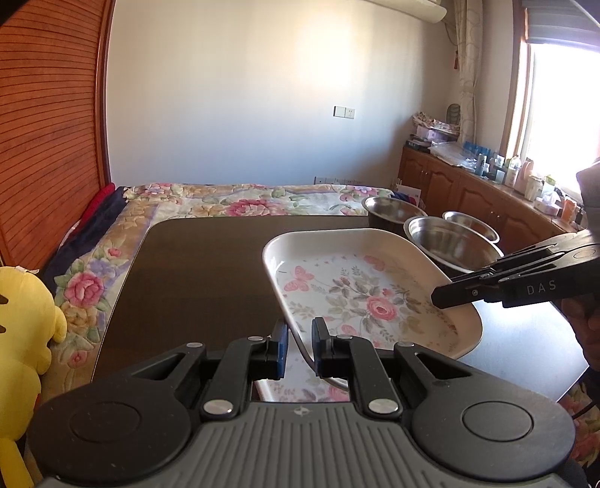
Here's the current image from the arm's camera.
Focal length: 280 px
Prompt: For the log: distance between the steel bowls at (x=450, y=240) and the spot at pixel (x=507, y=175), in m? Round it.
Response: 1.5

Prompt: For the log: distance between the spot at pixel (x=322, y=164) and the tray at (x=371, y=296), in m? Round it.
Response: 2.0

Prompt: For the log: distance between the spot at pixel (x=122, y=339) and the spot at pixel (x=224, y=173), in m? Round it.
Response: 1.9

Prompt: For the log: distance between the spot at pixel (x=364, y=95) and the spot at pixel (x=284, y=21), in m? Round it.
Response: 0.8

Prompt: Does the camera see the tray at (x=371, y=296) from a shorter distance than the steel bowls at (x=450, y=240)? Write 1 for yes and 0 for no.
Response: 1

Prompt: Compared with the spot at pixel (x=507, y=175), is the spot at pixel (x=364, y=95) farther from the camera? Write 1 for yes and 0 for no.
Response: 1

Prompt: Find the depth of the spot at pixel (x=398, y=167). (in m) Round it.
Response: 2.2

